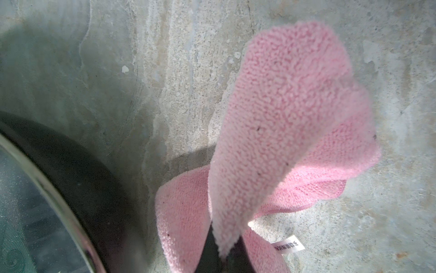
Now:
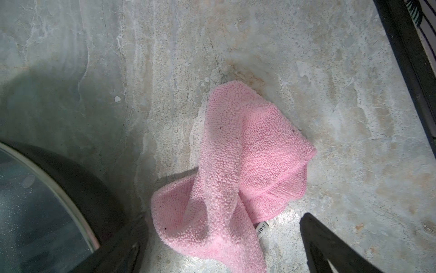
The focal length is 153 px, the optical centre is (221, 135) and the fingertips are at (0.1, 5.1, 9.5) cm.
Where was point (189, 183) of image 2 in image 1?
[200, 176]
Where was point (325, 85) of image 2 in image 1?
[397, 78]
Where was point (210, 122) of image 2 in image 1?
[242, 113]
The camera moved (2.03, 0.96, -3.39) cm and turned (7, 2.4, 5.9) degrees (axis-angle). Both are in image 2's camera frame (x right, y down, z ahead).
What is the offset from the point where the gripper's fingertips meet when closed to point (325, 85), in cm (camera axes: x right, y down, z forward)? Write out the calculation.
In image 1: (397, 78)
Lens distortion: small
With the camera's turn undone = (397, 78) rotated by (-7, -2.4, -5.9) degrees = (371, 85)
Disparity in x = 371 − 325 = 46 px
Pixels from centre = 371 − 221 = 150 px
Depth = (focal length × move right − pixels from centre × move ahead) ÷ disparity = (153 × 2.03 − 150 × (-3.39)) ÷ 46 = (310.59 − (-508.5)) ÷ 46 = 819.09 ÷ 46 = 17.8 cm
Right of the camera ≈ 12.0 cm
Down from the camera ≈ -5.3 cm
From the fingertips = (right, down, depth) − fingertips = (12.0, -5.3, 17.8) − (0.1, 5.1, 9.5) = (11.9, -10.4, 8.3) cm
Would closing now pinch that exact spot? no
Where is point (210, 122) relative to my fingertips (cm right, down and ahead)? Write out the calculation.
In image 1: (242, 113)
Lens distortion: small
With the camera's turn undone = (242, 113) rotated by (-7, -2.4, -5.9) degrees = (234, 130)
Disparity in x = 234 − 210 = 24 px
Pixels from centre = 234 − 221 = 13 px
Depth = (focal length × move right − pixels from centre × move ahead) ÷ disparity = (153 × 2.03 − 13 × (-3.39)) ÷ 24 = (310.59 − (-44.07)) ÷ 24 = 354.66 ÷ 24 = 14.8 cm
Right of the camera = (x − centre x) × depth ÷ focal length = (210 − 221) × 14.8 ÷ 153 = -1.1 cm
Down from the camera = (y − centre y) × depth ÷ focal length = (122 − 135) × 14.8 ÷ 153 = -1.3 cm
From the fingertips = (right, down, depth) − fingertips = (-1.1, -1.3, 14.8) − (0.1, 5.1, 9.5) = (-1.2, -6.4, 5.3) cm
Would closing now pinch that exact spot? no
